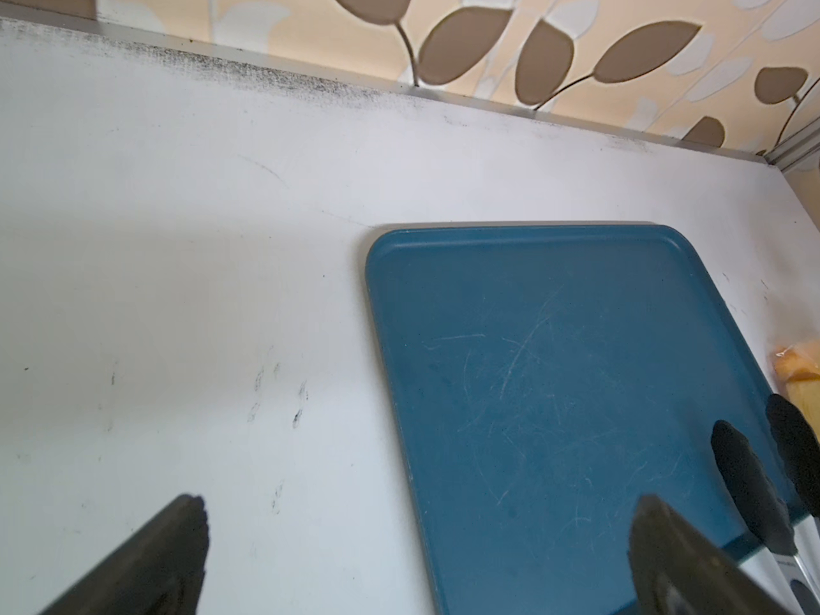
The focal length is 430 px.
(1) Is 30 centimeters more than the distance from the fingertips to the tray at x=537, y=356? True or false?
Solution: true
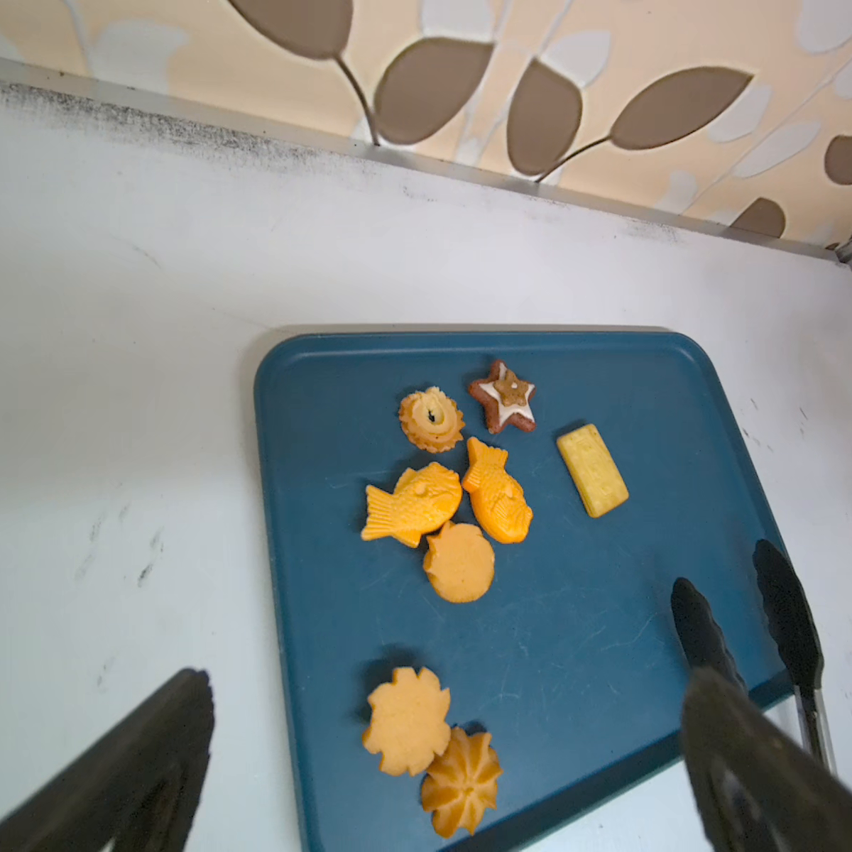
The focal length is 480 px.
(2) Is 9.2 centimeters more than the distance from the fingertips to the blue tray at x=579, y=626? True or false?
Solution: false
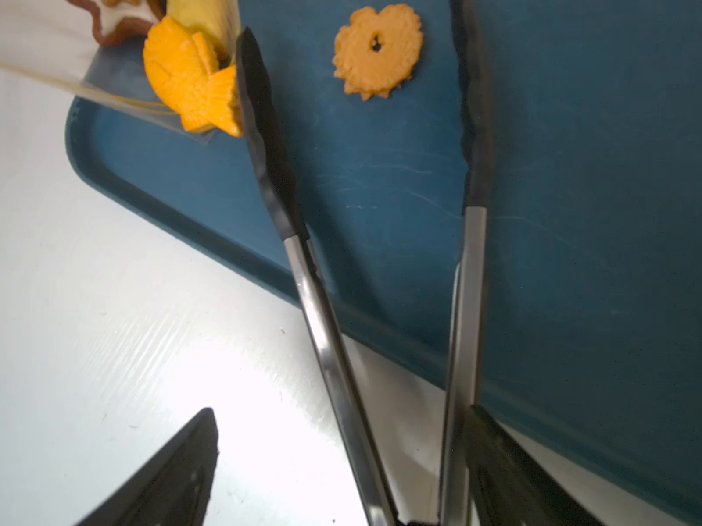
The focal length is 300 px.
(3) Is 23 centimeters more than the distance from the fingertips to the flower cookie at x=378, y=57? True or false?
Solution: true
